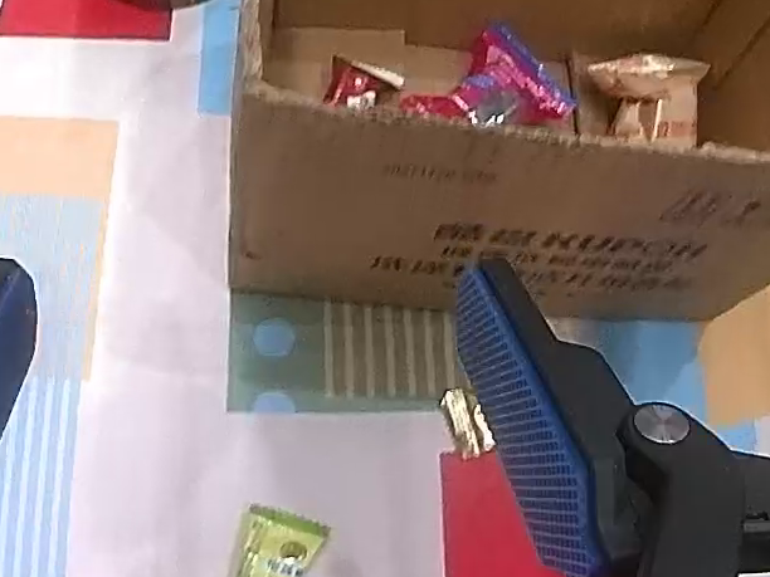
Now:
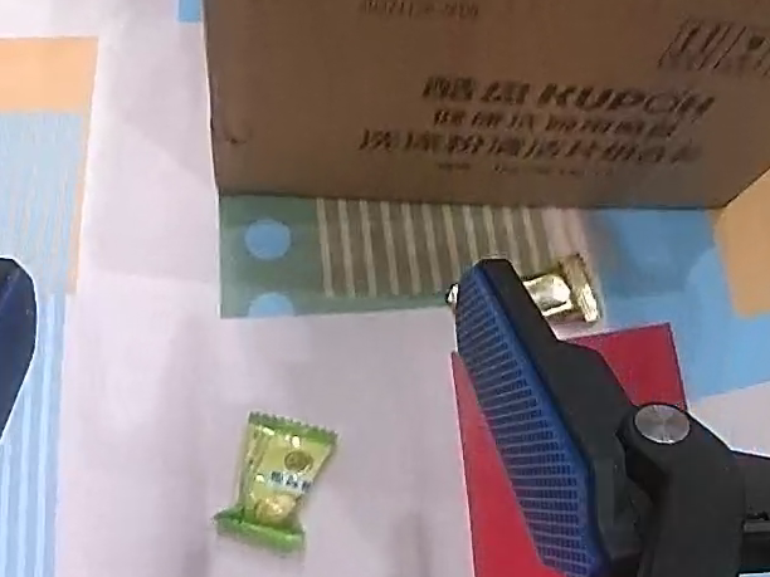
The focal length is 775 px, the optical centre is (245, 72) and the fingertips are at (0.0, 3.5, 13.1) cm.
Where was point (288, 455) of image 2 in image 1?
[284, 544]
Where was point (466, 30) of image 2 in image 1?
[481, 190]
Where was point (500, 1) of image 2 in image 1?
[516, 172]
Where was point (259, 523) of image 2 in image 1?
out of view
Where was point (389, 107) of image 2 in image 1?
[401, 241]
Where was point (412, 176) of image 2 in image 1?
[416, 290]
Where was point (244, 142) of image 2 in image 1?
[260, 258]
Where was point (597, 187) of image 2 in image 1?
[590, 305]
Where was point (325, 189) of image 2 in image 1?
[333, 293]
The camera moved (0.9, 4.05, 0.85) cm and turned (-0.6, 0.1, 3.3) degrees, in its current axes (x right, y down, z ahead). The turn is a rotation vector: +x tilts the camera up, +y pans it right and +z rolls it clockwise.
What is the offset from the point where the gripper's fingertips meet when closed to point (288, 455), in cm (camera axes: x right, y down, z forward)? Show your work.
Same point in image 1: (284, 544)
Lens distortion: too large to triangulate
Depth by eye ≈ 24.0 cm
Right of the camera ≈ 1.5 cm
Down from the camera ≈ 13.0 cm
From the fingertips = (right, down, depth) - fingertips = (1.5, 13.0, 24.0) - (0.0, 3.5, 13.1) = (1.5, 9.5, 10.9) cm
Is that point where the fingertips would close? no
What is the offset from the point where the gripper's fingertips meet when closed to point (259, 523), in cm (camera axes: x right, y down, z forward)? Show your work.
Same point in image 1: out of view, so can't triangulate
Depth by eye ≈ 22.5 cm
Right of the camera ≈ 0.5 cm
Down from the camera ≈ 14.9 cm
From the fingertips = (right, down, depth) - fingertips = (0.5, 14.9, 22.5) - (0.0, 3.5, 13.1) = (0.5, 11.4, 9.4) cm
Is that point where the fingertips would close? no
